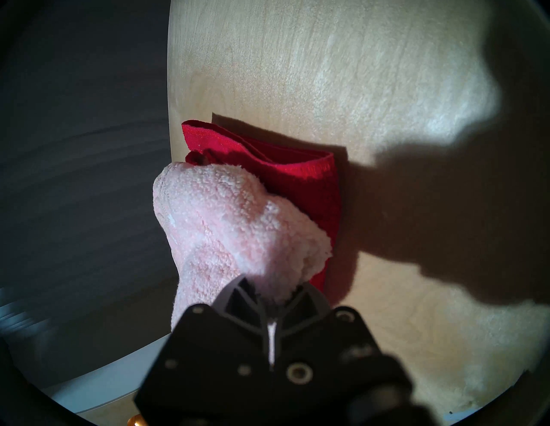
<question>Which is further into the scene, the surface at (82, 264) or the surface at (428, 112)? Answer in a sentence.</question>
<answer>Measured from the camera, the farther of the surface at (82, 264) and the surface at (428, 112) is the surface at (82, 264).</answer>
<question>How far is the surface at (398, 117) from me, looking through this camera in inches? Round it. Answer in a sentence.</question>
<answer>The distance between the lens and the surface at (398, 117) is 3 inches.</answer>
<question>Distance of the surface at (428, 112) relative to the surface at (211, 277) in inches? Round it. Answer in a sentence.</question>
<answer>Going straight from the surface at (211, 277) to the surface at (428, 112) covers 5 inches.</answer>
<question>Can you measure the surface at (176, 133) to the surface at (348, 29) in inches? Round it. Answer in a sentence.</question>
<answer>The distance from the surface at (176, 133) to the surface at (348, 29) is 12 inches.</answer>
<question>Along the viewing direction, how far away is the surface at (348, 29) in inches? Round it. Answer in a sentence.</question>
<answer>The distance between the lens and the surface at (348, 29) is 3 inches.</answer>
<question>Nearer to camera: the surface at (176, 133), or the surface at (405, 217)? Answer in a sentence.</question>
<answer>Of the surface at (176, 133) and the surface at (405, 217), the lower depth value goes to the surface at (405, 217).</answer>
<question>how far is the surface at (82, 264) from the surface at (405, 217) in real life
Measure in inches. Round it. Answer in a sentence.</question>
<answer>The distance of the surface at (405, 217) from the surface at (82, 264) is about 66 inches.</answer>
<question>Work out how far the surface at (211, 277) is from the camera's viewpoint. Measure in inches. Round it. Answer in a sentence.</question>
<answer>The z-distance from the camera to the surface at (211, 277) is 5 inches.</answer>
